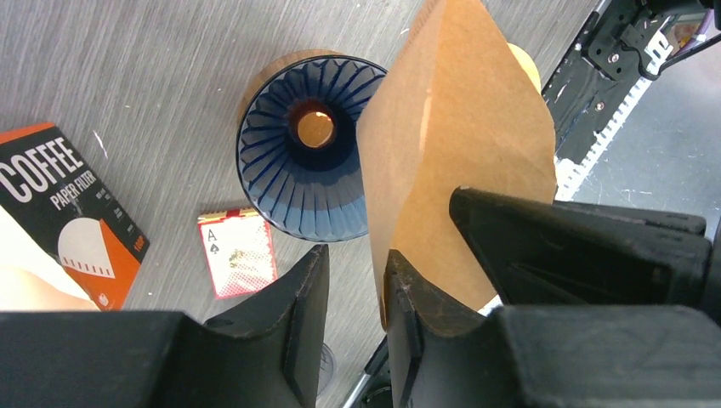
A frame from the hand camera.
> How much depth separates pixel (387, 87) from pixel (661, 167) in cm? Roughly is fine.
approx. 35 centimetres
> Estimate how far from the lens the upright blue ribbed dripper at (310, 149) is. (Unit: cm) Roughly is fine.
approx. 25 centimetres
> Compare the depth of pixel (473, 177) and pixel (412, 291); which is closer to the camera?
pixel (412, 291)
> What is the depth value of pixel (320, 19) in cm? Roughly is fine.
approx. 33 centimetres
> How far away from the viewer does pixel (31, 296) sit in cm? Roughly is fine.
approx. 25 centimetres
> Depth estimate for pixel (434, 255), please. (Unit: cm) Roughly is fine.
approx. 15 centimetres
